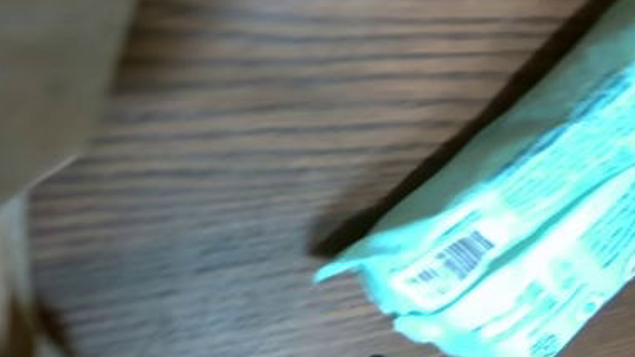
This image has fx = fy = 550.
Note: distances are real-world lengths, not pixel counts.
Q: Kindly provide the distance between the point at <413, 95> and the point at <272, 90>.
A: 3.5 centimeters
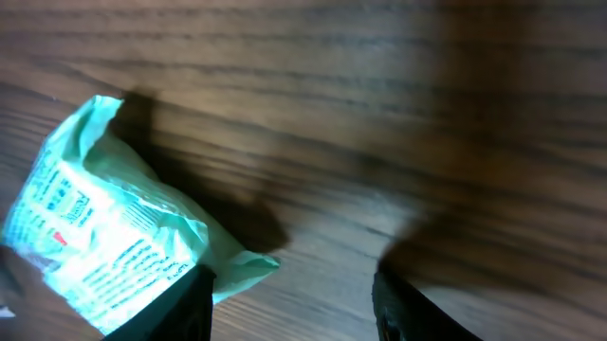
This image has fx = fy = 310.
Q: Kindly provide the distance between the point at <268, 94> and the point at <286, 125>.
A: 0.9 centimeters
